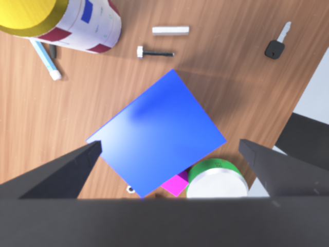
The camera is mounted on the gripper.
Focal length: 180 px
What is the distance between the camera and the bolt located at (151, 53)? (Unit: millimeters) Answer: 213 mm or so.
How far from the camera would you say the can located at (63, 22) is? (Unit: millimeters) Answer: It's roughly 113 mm from the lens.
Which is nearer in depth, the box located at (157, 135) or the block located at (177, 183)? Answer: Should be the box.
